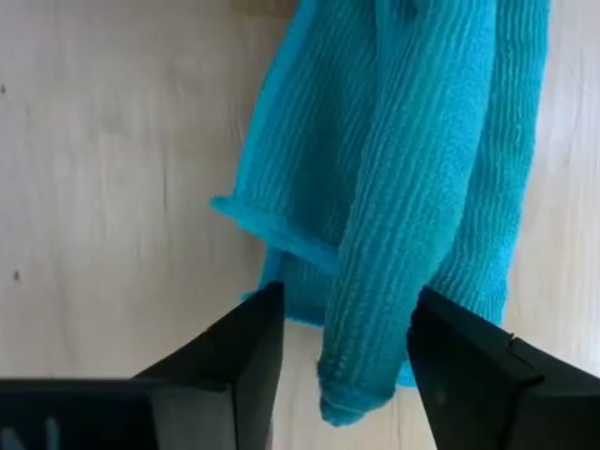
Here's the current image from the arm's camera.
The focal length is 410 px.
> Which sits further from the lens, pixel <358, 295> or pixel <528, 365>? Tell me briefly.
pixel <358, 295>
